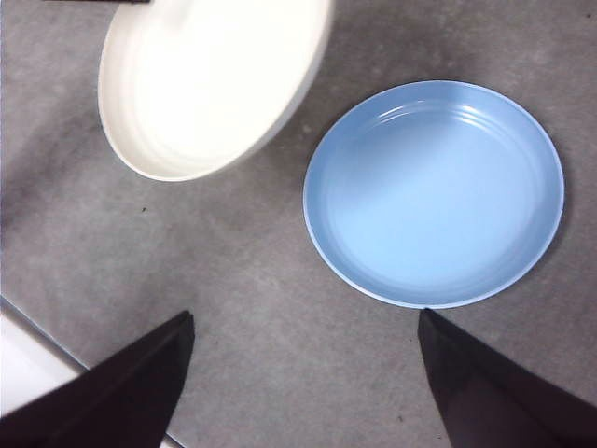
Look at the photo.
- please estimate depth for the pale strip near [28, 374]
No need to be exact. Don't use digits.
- forty centimetres
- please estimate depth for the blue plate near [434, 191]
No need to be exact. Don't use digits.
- thirty-six centimetres
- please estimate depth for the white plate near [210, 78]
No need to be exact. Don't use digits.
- thirty-two centimetres
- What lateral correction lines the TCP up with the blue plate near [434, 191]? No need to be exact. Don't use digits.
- eleven centimetres to the right
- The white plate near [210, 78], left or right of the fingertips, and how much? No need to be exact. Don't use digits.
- seven centimetres to the left
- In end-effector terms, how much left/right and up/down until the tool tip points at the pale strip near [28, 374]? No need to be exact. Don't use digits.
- twenty-seven centimetres to the left / twenty-one centimetres down
